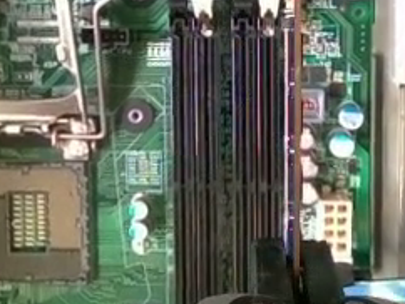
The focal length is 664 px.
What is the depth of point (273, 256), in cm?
15.0
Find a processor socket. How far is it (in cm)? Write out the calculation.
Location: (20, 224)
Endpoints: (30, 165), (30, 277)
Span in the image = 277 - 165 = 112 px
True span ~ 3.9 cm
Depth = focal length * true span / span in the image = 664 * 3.9 / 112 = 23.1 cm
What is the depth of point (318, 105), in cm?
21.8
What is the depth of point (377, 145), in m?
0.23
